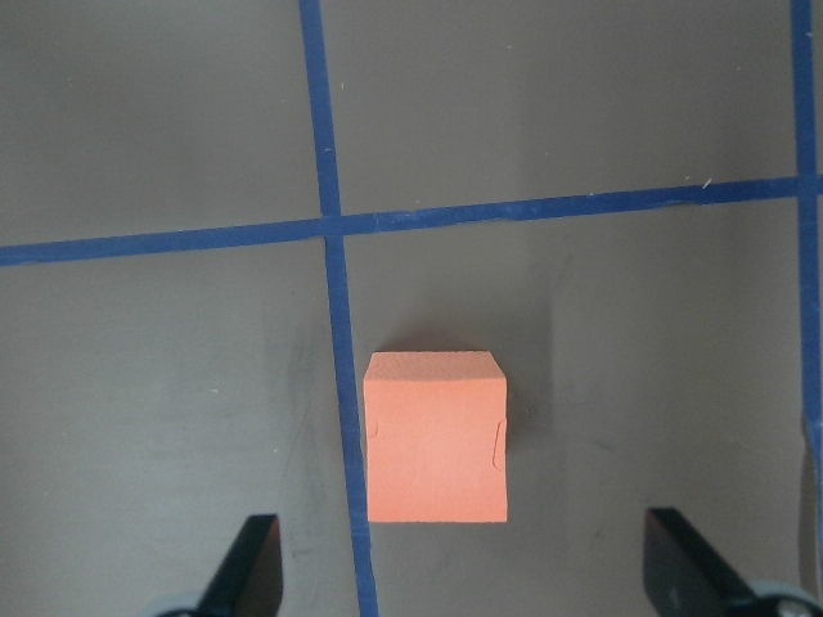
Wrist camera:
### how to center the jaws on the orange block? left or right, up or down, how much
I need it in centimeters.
0.4 left / 1.0 up

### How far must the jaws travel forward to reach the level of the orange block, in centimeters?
8.8

